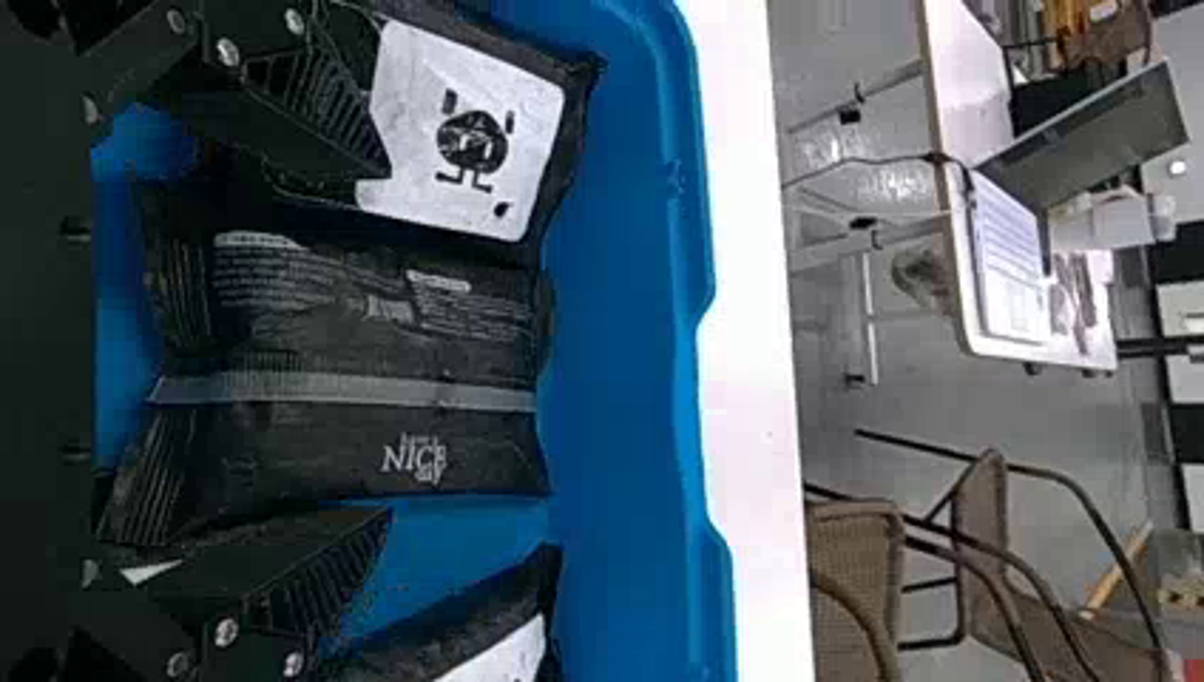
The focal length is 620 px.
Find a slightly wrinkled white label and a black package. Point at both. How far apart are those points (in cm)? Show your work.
Slightly wrinkled white label: at (467, 115), depth: about 19.3 cm
Black package: at (478, 637), depth: about 18.5 cm
Offset across the image: about 16.1 cm
Depth offset = 19.3 - 18.5 = 0.8 cm
Distance = sqrt(offset across the image^2 + depth offset^2) = sqrt(16.1^2 + 0.8^2) = 16.1 cm
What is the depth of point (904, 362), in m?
2.419
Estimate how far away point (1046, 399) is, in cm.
388.8
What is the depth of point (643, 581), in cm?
22.5
